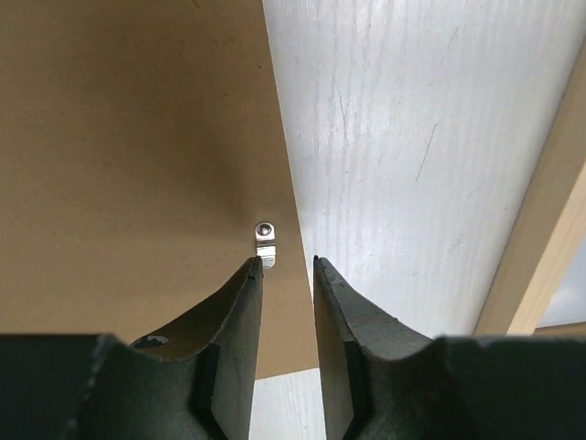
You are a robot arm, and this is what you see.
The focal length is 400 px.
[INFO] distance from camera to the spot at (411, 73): 12.8 centimetres.
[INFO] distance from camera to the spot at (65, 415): 2.8 centimetres.
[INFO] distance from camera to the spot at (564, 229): 15.2 centimetres.
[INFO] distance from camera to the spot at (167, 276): 16.5 centimetres.
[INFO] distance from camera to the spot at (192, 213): 14.8 centimetres.
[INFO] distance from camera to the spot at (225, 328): 7.9 centimetres.
